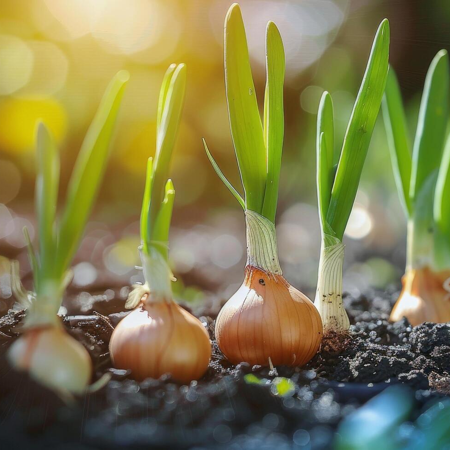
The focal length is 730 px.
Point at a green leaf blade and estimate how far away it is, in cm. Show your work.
Pixel: (360, 131)
Edges: (336, 235), (387, 22)
Apparent size = √((387 - 336)² + (235 - 22)²) = 219 px
True size ≈ 9.1 cm
Distance from the camera = focal length × true size / apparent size = 730 × 9.1 / 219 = 30.3 cm
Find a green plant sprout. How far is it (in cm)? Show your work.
Pixel: (60, 251)
Edges: (39, 382), (120, 70)
Apparent size = √((120 - 39)² + (382 - 70)²) = 322 px
True size ≈ 10.5 cm
Distance from the camera = focal length × true size / apparent size = 730 × 10.5 / 322 = 23.8 cm
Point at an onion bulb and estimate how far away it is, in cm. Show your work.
Pixel: (267, 309)
Edges: (251, 211), (274, 364)
Apparent size = √((274 - 251)² + (364 - 211)²) = 155 px
True size ≈ 5.9 cm
Distance from the camera = focal length × true size / apparent size = 730 × 5.9 / 155 = 27.8 cm
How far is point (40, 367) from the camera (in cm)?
23.2
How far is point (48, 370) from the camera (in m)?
0.233
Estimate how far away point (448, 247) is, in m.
0.360
